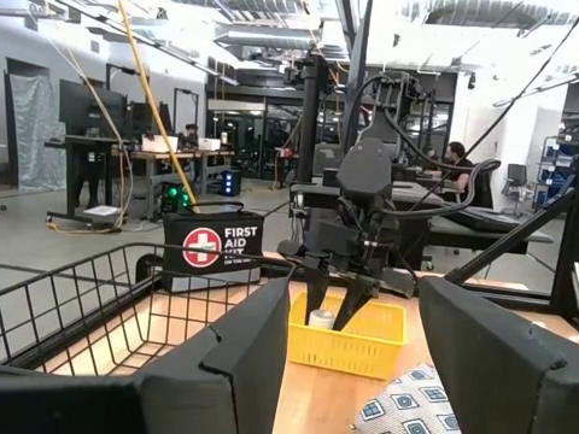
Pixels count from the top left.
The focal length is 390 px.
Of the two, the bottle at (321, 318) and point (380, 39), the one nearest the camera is the bottle at (321, 318).
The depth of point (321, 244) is 47.5 cm.
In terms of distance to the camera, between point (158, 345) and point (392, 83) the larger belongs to point (392, 83).
